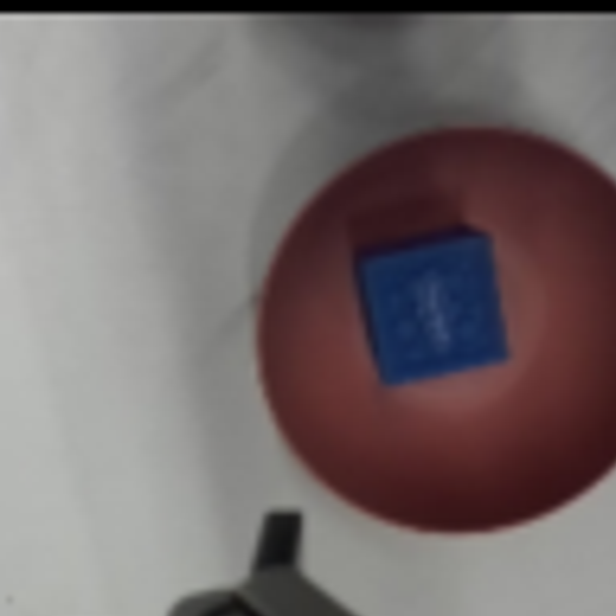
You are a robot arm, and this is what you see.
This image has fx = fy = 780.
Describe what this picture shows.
A blue cube sits inside a round reddish bowl on a pale surface, with part of a dark gripper visible at the bottom edge.
Can you estimate how far the point at column 471, row 202 is from the small bright blue solid cube located at column 433, row 304 in centimetres? No need to be exact. Answer in a sentence.
The small bright blue solid cube located at column 433, row 304 and the point at column 471, row 202 sit about 5cm from each other.
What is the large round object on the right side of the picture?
It is a reddish bowl seen from above.
What's the camera depth reading for the point at column 112, row 170 in centimetres? No need to be exact. Answer in a sentence.
Seen from the camera, the point at column 112, row 170 lies at a depth of 38cm.
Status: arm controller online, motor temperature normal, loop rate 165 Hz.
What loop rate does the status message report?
165 Hz
Give me the range from the camera to the small bright blue solid cube located at column 433, row 304. Report lengths in centimetres. No need to be exact. Answer in a sentence.
Seen from the camera, the small bright blue solid cube located at column 433, row 304 lies at a depth of 35cm.
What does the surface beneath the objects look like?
It is a pale, whitish-grey surface with soft shadows across it.
